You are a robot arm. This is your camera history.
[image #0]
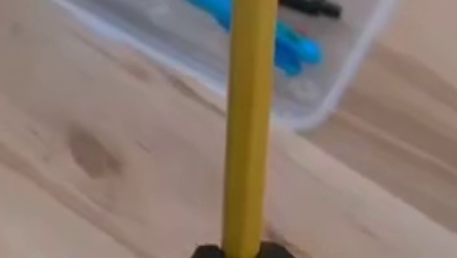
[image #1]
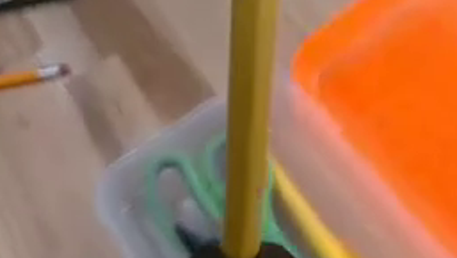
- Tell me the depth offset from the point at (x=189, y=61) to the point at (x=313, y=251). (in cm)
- Something like -8.8 centimeters.
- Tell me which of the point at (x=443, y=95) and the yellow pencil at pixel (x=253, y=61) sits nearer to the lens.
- Should be the yellow pencil at pixel (x=253, y=61).
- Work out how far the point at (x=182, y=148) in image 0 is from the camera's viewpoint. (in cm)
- Maybe 28.2 centimeters.
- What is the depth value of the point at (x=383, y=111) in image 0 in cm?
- Its depth is about 26.1 centimeters.
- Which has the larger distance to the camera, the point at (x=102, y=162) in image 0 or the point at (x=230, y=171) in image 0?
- Looks like the point at (x=102, y=162) in image 0.
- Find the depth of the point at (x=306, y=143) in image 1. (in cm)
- 34.4 centimeters or so.
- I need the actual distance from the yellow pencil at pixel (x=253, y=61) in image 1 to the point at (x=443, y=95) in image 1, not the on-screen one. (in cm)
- Estimated: 28.2 centimeters.
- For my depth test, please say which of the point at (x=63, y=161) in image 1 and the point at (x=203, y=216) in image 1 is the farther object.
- The point at (x=63, y=161) in image 1.
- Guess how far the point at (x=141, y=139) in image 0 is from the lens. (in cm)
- Estimated at 28.8 centimeters.
